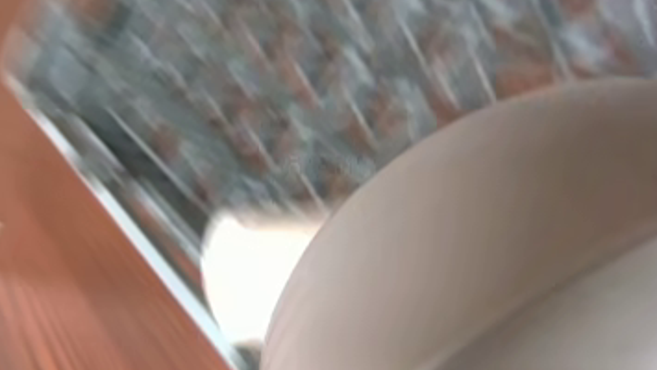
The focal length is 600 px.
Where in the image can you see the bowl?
[595,298]

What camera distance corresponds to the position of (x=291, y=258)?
0.277 meters

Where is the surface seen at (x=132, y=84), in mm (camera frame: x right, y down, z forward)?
(-162, -83, 484)

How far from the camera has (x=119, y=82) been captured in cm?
49.3

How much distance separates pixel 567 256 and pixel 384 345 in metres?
0.022

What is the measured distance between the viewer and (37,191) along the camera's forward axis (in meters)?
0.577

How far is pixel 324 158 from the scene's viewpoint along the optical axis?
382mm

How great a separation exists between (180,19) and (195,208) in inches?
6.18

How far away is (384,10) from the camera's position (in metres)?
0.376

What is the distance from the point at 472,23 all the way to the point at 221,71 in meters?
0.184

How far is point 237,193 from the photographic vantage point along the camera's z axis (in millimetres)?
412

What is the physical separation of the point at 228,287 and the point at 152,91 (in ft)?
0.812

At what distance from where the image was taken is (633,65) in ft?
0.979

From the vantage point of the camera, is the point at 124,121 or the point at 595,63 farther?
the point at 124,121

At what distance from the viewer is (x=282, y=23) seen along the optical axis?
0.418 m

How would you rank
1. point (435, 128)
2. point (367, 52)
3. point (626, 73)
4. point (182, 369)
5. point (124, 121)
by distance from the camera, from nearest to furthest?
point (626, 73), point (435, 128), point (367, 52), point (182, 369), point (124, 121)

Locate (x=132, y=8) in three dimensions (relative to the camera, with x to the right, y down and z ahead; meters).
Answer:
(-0.166, -0.149, 0.496)

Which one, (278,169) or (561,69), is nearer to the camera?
(561,69)
